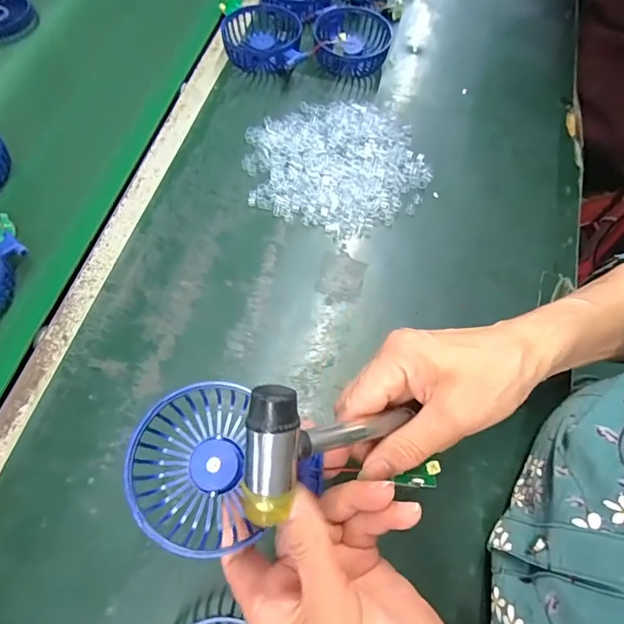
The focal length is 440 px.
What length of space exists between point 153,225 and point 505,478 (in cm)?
37.2

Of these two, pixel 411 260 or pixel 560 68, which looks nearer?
pixel 411 260

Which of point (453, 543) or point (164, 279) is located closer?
point (453, 543)

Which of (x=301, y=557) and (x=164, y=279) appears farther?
(x=164, y=279)

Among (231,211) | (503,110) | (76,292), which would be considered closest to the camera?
(76,292)

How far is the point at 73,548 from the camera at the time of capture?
0.300 metres

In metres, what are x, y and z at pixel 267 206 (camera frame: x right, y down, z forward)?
(-0.044, -0.103, 0.429)

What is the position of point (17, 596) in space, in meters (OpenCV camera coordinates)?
(-0.197, 0.190, 0.284)

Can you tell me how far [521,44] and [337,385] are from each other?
489mm

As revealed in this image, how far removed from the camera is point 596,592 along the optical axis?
216 mm

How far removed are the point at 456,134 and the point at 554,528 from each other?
1.293 feet

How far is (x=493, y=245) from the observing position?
429 millimetres

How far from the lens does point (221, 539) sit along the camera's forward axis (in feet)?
0.800

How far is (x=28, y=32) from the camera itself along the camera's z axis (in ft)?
1.799

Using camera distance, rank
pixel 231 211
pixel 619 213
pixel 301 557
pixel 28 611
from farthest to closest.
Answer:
pixel 619 213, pixel 231 211, pixel 28 611, pixel 301 557

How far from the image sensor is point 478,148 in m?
0.476

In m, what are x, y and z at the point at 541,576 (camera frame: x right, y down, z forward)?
(0.129, 0.149, 0.245)

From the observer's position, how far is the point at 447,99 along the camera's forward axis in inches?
19.72

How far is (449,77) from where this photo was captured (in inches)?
20.44

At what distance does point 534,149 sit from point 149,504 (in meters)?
0.492

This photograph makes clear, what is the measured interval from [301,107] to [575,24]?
377mm

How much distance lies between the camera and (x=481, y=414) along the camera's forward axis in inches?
8.83

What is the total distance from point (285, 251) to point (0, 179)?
0.958ft
